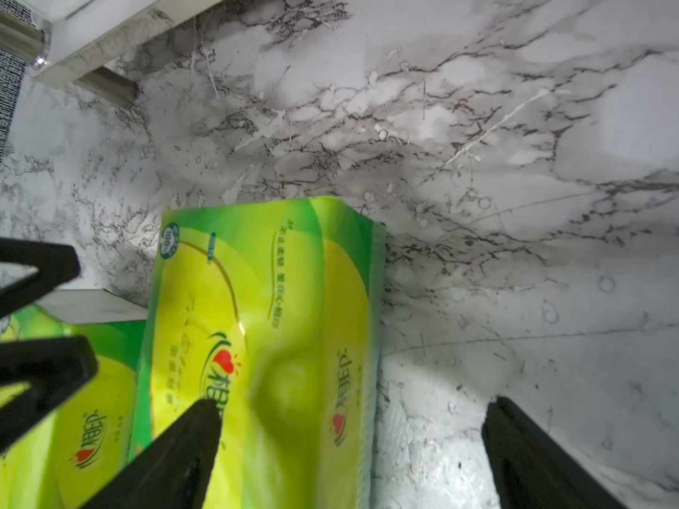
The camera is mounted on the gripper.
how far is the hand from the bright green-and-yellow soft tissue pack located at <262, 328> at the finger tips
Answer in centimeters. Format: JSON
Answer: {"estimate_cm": 4.1}
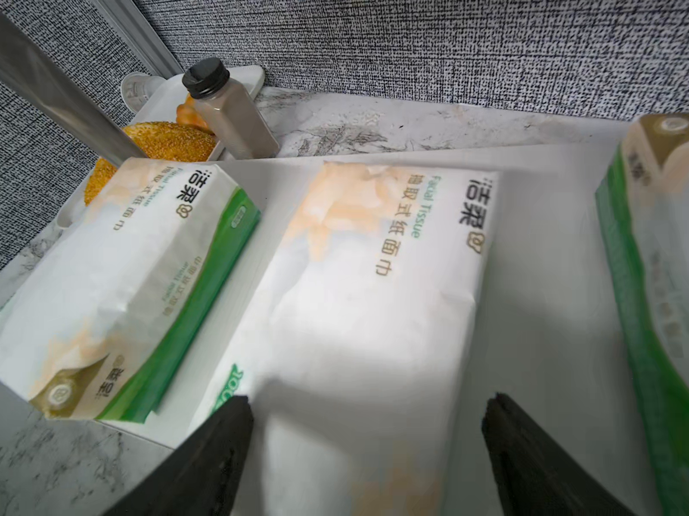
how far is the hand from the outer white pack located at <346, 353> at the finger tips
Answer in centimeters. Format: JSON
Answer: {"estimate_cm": 2.0}
